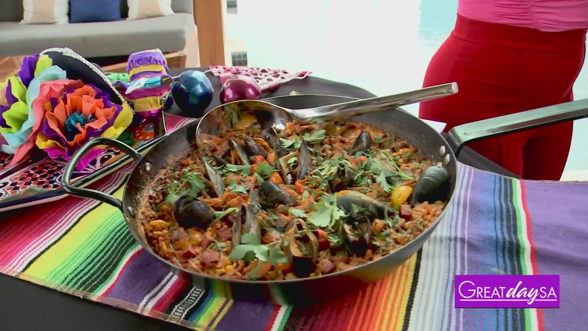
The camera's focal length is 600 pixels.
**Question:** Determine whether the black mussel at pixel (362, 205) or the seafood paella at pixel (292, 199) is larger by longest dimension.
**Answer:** seafood paella

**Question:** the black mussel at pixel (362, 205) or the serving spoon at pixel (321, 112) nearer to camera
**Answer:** black mussel

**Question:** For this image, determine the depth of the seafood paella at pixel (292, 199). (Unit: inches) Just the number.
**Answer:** 26.5

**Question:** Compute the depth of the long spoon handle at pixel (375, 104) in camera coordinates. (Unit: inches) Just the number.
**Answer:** 29.4

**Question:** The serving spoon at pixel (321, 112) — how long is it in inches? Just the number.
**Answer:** 13.5

